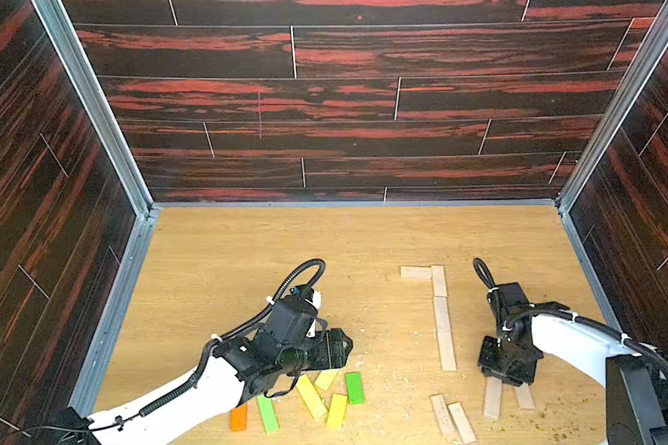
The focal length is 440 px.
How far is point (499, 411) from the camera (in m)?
0.852
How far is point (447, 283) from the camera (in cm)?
103.9
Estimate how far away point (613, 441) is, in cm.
49.3
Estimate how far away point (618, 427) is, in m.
0.483
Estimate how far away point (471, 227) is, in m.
1.175
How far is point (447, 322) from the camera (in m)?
0.981
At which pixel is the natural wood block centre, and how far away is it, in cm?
(444, 324), 98.1 cm
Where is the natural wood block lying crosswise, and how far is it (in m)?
(407, 272), 1.060 m
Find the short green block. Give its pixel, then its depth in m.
(354, 380), 0.900 m
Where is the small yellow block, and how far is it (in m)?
(336, 415), 0.851 m
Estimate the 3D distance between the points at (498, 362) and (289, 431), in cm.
41.5
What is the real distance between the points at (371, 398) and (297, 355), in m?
0.271
